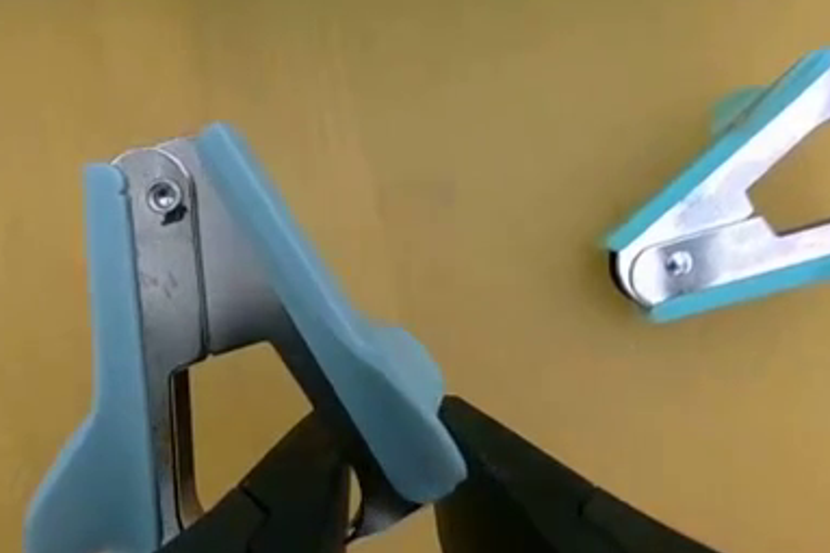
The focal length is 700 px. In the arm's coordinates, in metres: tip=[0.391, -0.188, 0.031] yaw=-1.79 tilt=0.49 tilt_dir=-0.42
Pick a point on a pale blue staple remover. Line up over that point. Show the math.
Pale blue staple remover: at (209, 324)
Where the gripper would land: (382, 420)
Gap right in the picture: about -0.026 m
Gap up in the picture: about 0.013 m
Picture right, in the arm's axes = (cos(yaw), sin(yaw)) = (cos(-1.79), sin(-1.79)) = (-0.217, -0.976)
Picture up, in the arm's axes = (-sin(yaw), cos(yaw)) = (0.976, -0.217)
Move = gap right * picture right + gap up * picture up = -0.026 * (-0.217, -0.976) + 0.013 * (0.976, -0.217) = (0.018, 0.023) m
Target = tip + move = (0.391, -0.188) + (0.018, 0.023) = (0.409, -0.165) m
Length of the move = sqrt(0.018^2 + 0.023^2) = 0.029 m
Already lined up (within 0.02 m)? 0.029 >= 0.02, so no
